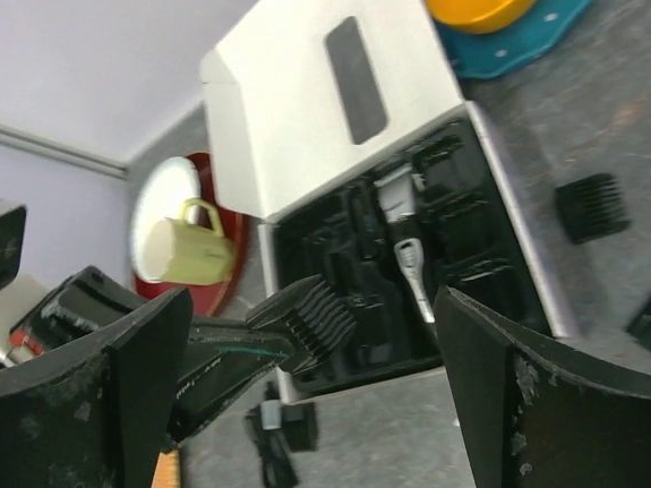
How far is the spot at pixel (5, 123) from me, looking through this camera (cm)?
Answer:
81.4cm
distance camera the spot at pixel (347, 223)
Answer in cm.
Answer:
45.6cm
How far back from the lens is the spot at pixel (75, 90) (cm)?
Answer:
74.9cm
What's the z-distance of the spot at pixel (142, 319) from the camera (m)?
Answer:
0.112m
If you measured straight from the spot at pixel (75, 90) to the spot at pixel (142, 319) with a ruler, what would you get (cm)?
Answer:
79.9cm
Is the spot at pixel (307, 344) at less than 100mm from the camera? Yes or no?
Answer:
no
